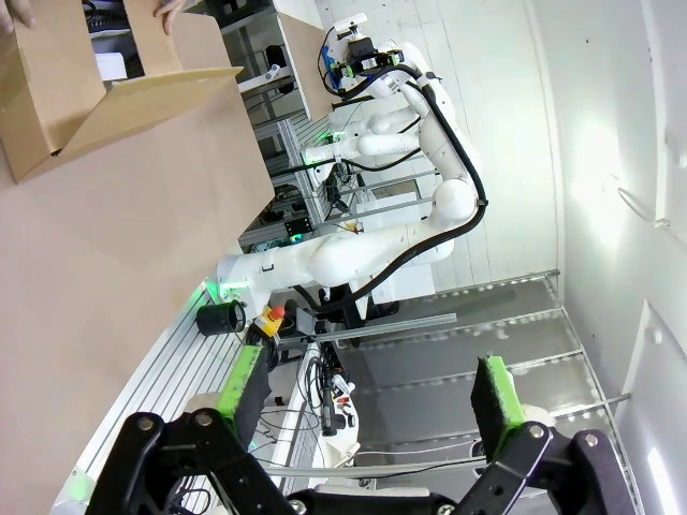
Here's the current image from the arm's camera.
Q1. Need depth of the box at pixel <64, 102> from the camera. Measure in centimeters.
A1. 35.7 cm

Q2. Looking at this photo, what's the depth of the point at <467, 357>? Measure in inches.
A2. 125.8 in

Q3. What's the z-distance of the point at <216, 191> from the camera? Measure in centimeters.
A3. 86.9 cm

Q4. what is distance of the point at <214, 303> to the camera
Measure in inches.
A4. 40.1 in

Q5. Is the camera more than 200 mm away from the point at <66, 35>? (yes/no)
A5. Yes

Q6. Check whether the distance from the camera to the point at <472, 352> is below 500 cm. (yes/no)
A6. Yes

